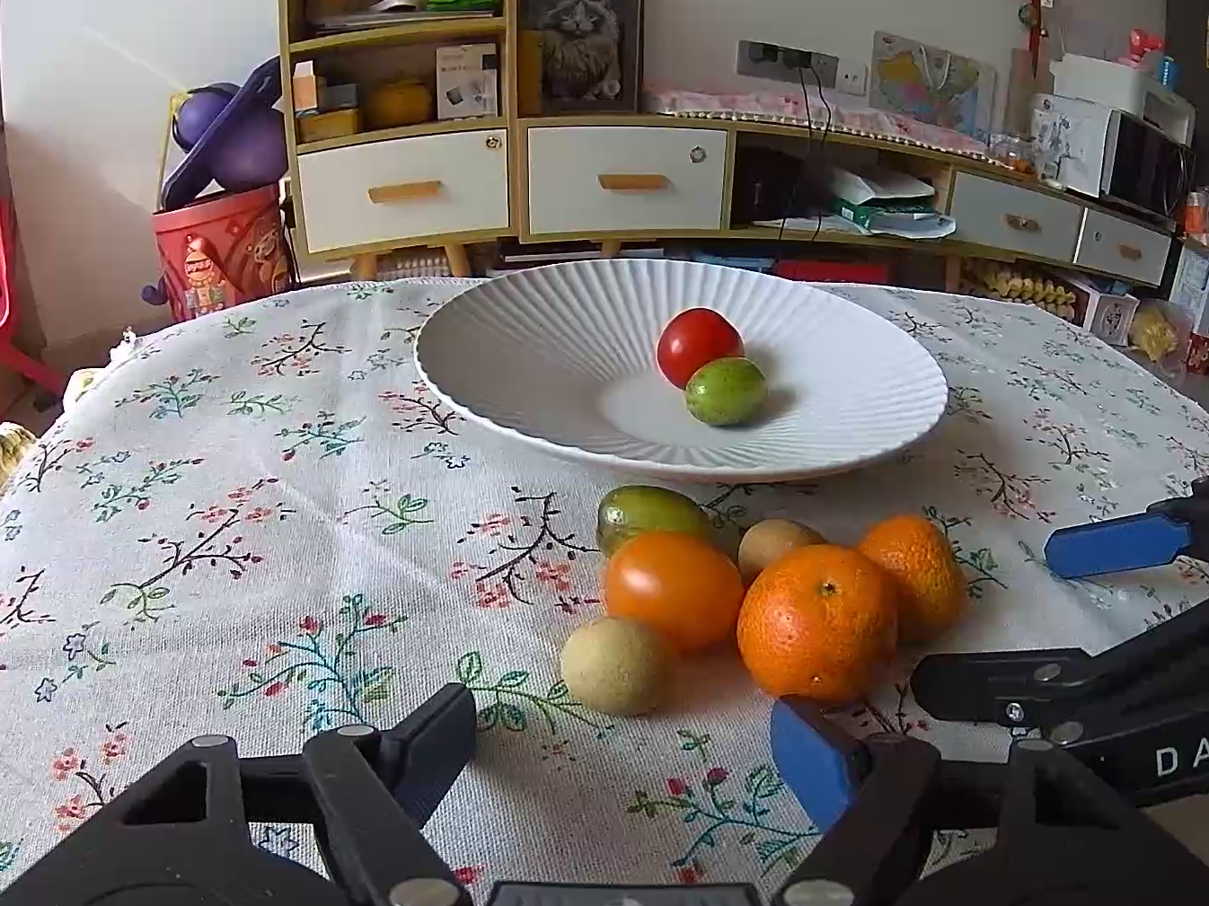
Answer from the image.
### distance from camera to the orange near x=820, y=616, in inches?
6 inches.

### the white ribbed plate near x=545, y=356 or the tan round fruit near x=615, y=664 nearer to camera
The tan round fruit.

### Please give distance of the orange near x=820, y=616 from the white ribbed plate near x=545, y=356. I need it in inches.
7 inches.

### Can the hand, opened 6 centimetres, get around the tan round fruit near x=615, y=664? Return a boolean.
True

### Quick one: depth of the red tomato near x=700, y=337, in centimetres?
27 centimetres.

